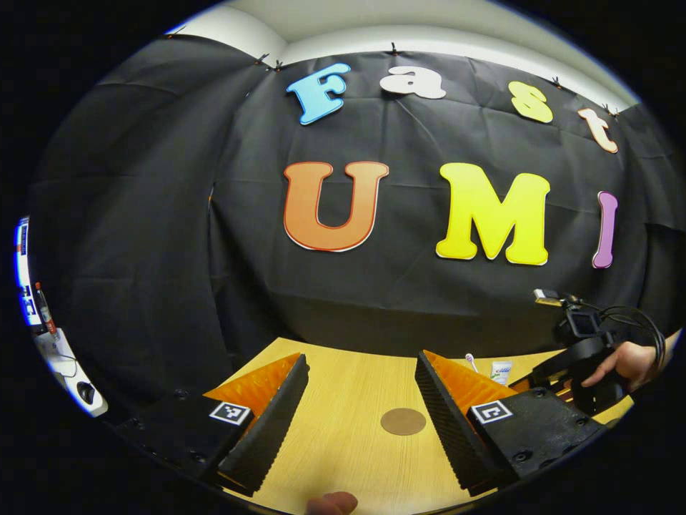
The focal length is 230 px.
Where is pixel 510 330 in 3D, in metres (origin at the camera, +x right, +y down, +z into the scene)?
(0.519, 0.262, 0.533)

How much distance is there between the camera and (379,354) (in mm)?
658

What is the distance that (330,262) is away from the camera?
657mm

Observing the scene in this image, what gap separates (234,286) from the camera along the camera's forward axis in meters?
0.747

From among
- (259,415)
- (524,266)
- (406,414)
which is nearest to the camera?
(259,415)

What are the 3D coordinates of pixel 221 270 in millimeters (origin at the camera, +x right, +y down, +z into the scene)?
(-430, 48, 719)

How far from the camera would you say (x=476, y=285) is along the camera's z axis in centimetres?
54.8

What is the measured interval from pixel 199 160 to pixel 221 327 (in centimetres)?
70.7

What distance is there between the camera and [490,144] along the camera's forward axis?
1.649ft

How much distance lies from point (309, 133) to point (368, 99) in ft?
0.837

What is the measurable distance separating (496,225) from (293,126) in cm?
78.6

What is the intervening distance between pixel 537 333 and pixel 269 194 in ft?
3.474

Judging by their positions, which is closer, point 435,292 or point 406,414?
point 406,414

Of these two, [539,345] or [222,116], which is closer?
[539,345]

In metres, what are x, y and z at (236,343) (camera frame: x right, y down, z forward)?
(-0.445, 0.391, 0.790)

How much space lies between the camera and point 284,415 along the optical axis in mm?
85

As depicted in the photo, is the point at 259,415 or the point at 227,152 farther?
the point at 227,152

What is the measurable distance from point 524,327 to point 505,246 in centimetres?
32.0

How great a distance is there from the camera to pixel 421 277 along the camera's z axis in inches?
23.42

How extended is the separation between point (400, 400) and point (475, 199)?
616 mm

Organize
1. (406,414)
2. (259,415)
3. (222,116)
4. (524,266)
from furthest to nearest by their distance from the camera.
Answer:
(222,116)
(524,266)
(406,414)
(259,415)

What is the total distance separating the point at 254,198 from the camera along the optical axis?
2.267 ft

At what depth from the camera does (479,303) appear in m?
0.550
